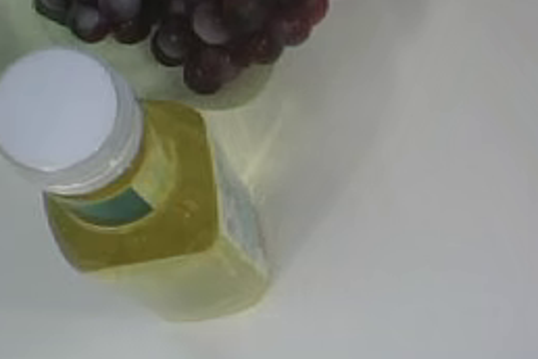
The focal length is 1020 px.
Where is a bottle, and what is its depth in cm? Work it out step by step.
Location: (151, 213)
Edges: (52, 233), (208, 137)
Apparent span = sqrt((208 - 52)^2 + (233 - 137)^2) = 183 px
Physical span ≈ 6.3 cm
Distance from the camera = focal length * physical span / apparent span = 1020 * 6.3 / 183 = 35.1 cm
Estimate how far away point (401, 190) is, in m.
0.488
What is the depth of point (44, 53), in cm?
29.5
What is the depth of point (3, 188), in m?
0.507
